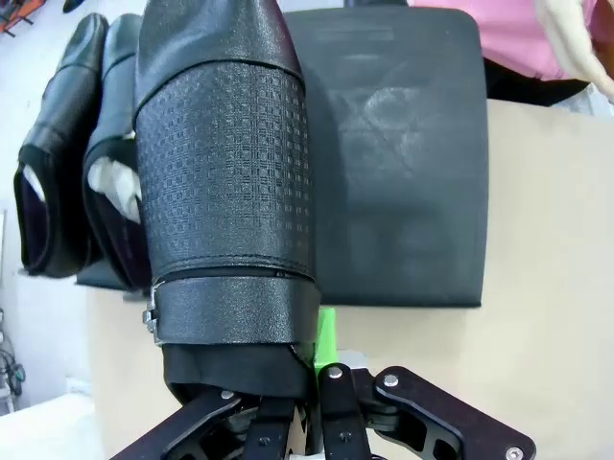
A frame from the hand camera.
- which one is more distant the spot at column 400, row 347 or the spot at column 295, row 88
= spot at column 400, row 347
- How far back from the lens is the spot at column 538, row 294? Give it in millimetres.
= 311
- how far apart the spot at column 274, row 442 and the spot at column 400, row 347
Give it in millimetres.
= 288
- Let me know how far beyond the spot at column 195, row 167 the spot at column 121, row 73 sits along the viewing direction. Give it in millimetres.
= 138
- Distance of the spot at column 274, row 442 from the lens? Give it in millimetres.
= 78
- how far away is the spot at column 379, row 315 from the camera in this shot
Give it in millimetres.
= 346
